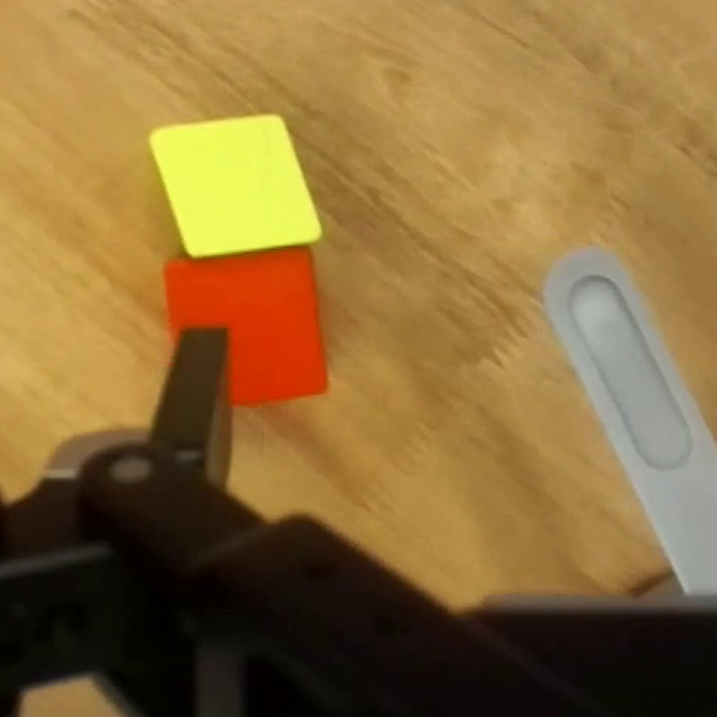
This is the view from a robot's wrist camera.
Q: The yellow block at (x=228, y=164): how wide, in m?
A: 0.029 m.
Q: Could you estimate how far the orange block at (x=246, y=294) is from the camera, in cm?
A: 22.9 cm.
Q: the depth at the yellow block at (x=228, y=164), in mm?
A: 224 mm.
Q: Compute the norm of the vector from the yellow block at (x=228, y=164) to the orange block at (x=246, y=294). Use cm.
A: 2.8 cm.
